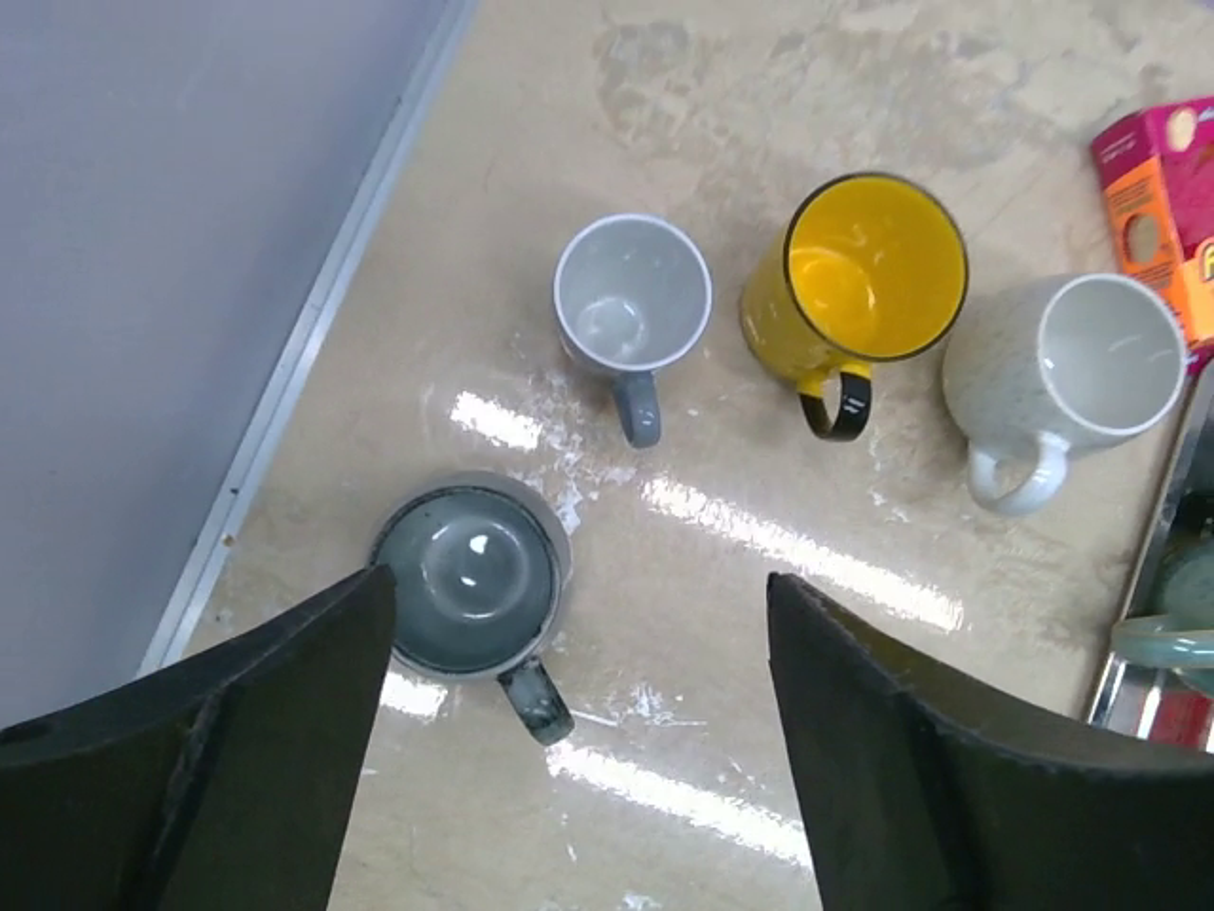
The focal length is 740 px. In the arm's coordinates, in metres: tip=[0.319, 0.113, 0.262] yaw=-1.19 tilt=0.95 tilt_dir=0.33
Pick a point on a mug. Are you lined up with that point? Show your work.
Mug: at (858, 285)
Spot straight below the gripper: (560, 562)
Error right in the image ≈ 0.165 m
Error up in the image ≈ 0.151 m
Image right, in the arm's axes = (cos(yaw), sin(yaw)) = (cos(-1.19), sin(-1.19)) = (0.372, -0.928)
Image up, in the arm's axes = (-sin(yaw), cos(yaw)) = (0.928, 0.372)
Move = error right · image right + error up · image up = 0.165 · (0.372, -0.928) + 0.151 · (0.928, 0.372) = (0.202, -0.097) m
New position = tip + move = (0.319, 0.113) + (0.202, -0.097) = (0.521, 0.016) m
Length of the move = √(0.202² + (-0.097)²) = 0.224 m
Lined up (within 0.02 m)? 0.224 ≥ 0.02, so no
